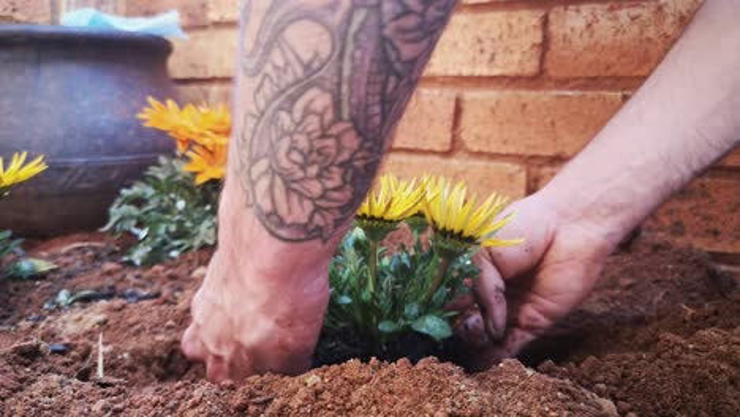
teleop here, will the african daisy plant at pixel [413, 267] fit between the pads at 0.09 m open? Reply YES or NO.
NO
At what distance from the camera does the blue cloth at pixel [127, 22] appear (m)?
1.62
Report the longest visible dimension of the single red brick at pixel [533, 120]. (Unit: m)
0.20
